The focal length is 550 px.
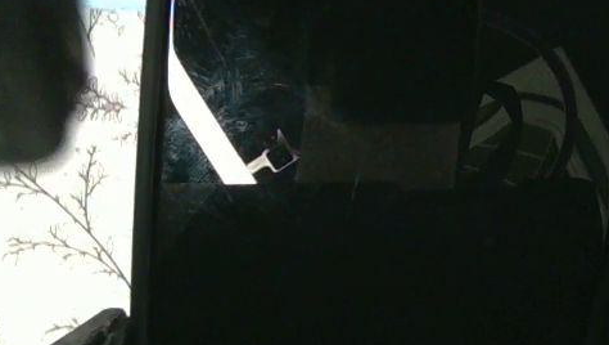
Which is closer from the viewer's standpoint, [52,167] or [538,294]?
[538,294]

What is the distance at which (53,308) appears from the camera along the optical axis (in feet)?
0.63

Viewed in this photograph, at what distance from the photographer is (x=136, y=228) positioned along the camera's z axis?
0.09 metres

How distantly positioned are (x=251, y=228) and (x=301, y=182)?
0.01 meters

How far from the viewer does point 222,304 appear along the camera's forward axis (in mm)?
86

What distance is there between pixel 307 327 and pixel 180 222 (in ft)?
0.08

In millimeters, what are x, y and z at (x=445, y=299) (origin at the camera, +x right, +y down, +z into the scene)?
(22, 19, 83)

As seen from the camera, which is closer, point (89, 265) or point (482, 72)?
point (482, 72)

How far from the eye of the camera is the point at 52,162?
0.19 metres

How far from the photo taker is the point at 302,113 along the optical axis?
79 mm

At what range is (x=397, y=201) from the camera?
0.08 metres

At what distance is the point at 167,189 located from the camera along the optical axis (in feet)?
0.27

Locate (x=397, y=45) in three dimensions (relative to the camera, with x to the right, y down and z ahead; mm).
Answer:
(13, -18, 77)

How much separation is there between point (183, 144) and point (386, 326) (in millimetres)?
41

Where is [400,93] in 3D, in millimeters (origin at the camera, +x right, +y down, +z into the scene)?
(14, -11, 78)

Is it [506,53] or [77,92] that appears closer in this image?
[506,53]

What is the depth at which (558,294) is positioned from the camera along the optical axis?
83mm

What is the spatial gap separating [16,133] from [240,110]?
0.14 m

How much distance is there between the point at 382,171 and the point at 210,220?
26 millimetres

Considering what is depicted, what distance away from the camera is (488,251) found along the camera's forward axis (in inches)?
3.21

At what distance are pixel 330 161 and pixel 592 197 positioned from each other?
0.04 metres
